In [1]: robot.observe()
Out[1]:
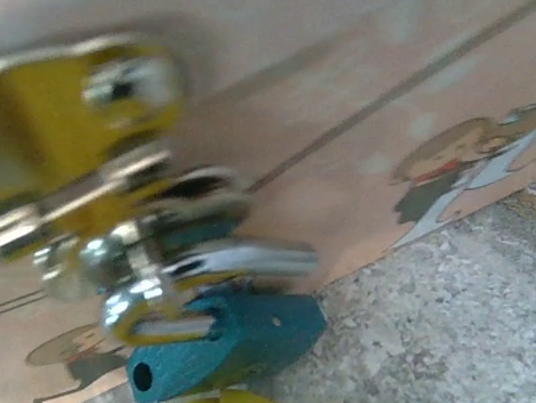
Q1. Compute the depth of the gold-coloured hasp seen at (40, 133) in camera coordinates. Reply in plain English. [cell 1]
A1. The z-distance from the camera to the gold-coloured hasp seen at (40, 133) is 4.3 cm.

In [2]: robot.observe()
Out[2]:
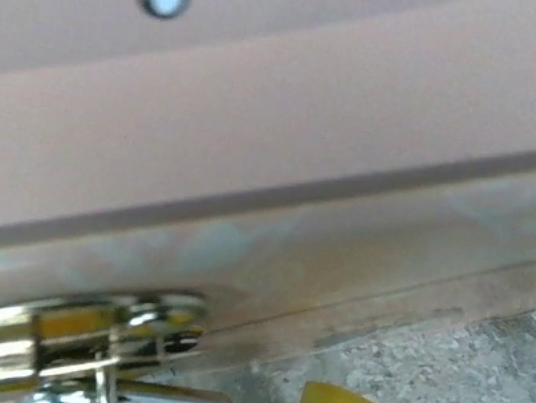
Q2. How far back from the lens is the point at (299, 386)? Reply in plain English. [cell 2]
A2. The distance from the camera to the point at (299, 386) is 11.1 cm.

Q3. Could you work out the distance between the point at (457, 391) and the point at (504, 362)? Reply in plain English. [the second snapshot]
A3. Measured point to point, the point at (457, 391) and the point at (504, 362) are 1.3 cm apart.

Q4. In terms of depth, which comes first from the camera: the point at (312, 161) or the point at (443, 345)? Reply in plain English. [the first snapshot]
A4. Depth-wise, of the point at (312, 161) and the point at (443, 345), the nearer is the point at (312, 161).

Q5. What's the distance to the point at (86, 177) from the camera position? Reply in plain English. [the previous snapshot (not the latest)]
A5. The point at (86, 177) has a depth from the camera of 5.0 cm.

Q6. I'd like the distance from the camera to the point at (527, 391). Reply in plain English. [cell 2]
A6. From where the picture was taken, the point at (527, 391) is about 11.6 cm away.

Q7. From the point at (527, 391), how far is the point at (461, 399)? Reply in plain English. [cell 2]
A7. The point at (461, 399) lies at a distance from the point at (527, 391) of about 1.5 cm.

